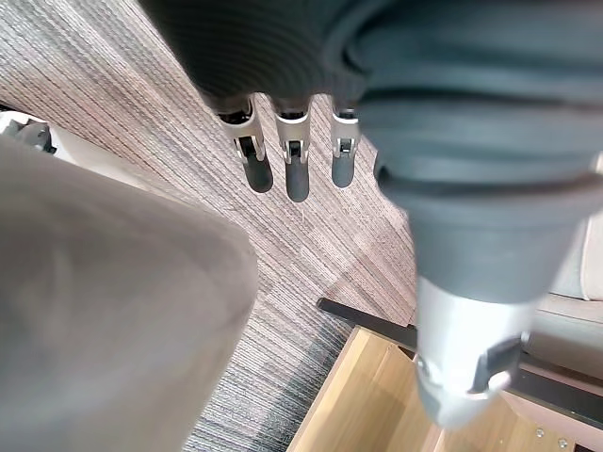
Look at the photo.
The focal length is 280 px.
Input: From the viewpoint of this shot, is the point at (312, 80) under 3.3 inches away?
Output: Yes.
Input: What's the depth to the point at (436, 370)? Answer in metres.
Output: 0.066
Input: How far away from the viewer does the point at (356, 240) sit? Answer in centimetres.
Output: 58.6
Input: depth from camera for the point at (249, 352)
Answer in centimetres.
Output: 45.7
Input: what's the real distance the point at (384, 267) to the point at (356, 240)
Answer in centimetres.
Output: 11.0
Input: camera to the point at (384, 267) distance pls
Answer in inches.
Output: 25.2
